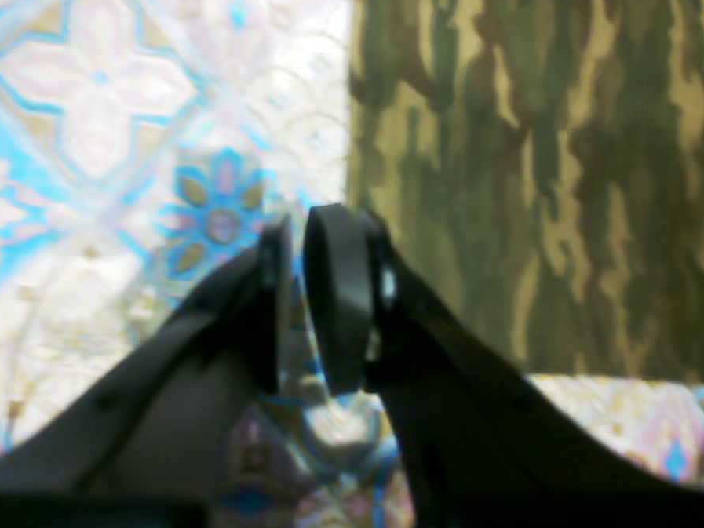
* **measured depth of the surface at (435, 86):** 0.22 m
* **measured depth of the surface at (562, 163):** 0.23 m
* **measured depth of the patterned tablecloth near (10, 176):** 0.19 m
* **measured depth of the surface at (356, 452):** 0.21 m
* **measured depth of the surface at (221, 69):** 0.20 m
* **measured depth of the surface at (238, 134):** 0.20 m
